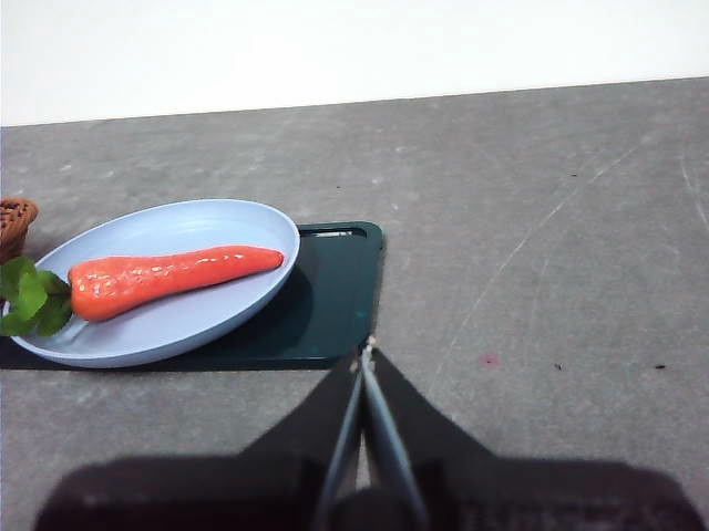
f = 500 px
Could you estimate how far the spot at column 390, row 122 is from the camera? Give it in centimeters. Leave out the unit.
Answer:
65.5
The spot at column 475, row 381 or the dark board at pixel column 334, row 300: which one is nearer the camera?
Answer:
spot at column 475, row 381
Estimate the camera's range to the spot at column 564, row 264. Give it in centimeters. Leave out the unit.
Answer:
35.5
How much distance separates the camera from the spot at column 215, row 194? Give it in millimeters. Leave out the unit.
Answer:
526
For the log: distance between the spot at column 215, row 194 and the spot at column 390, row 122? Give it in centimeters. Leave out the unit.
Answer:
25.6
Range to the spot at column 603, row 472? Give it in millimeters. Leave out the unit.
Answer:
56
